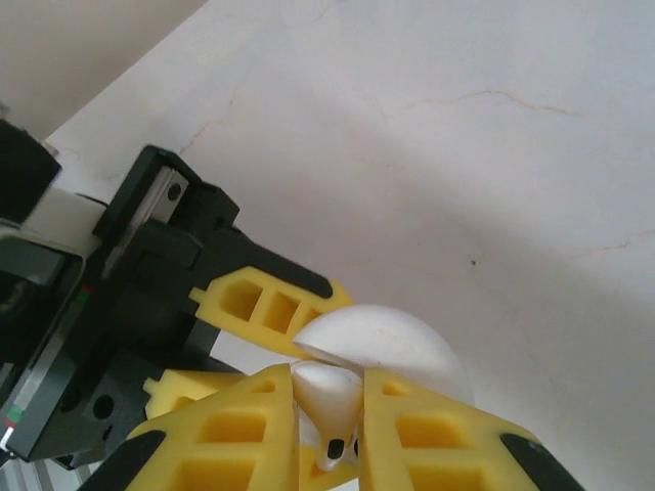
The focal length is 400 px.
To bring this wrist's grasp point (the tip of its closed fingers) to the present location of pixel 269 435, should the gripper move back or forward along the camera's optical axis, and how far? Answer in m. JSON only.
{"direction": "back", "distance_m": 0.031}

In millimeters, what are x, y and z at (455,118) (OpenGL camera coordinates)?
(107, 102, -325)

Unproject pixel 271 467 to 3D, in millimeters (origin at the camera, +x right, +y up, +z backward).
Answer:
(-7, -31, -55)

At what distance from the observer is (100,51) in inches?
21.37

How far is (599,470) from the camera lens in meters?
0.20

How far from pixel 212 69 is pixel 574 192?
0.39 m

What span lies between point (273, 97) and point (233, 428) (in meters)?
0.38

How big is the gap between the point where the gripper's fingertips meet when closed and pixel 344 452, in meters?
0.02

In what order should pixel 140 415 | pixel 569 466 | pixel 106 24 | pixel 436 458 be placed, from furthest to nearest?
1. pixel 106 24
2. pixel 569 466
3. pixel 140 415
4. pixel 436 458

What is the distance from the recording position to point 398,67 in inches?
14.59

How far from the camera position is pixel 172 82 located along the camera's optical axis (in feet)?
1.54

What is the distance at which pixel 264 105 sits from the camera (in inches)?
15.87

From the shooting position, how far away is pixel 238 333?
11.1cm

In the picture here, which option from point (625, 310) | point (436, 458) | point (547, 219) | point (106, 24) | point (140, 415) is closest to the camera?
point (436, 458)

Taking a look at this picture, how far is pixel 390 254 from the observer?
11.44 inches

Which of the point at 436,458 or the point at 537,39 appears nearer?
the point at 436,458

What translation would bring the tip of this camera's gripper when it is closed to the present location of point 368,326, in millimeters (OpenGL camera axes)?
(9, 15, 0)

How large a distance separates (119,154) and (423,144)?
1.079 feet

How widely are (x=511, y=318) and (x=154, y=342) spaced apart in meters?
0.21

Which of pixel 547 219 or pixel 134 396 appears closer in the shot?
pixel 134 396

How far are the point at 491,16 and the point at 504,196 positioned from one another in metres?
0.19

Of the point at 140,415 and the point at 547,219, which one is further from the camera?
the point at 547,219

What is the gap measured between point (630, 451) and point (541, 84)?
0.26 metres

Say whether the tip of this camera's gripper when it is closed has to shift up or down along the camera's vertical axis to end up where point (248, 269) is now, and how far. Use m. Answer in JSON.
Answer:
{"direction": "up", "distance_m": 0.027}

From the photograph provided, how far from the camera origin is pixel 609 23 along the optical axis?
32.1 cm

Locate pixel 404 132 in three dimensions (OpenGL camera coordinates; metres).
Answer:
(0.067, 0.093, -0.335)

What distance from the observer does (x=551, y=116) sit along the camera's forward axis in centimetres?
30.0
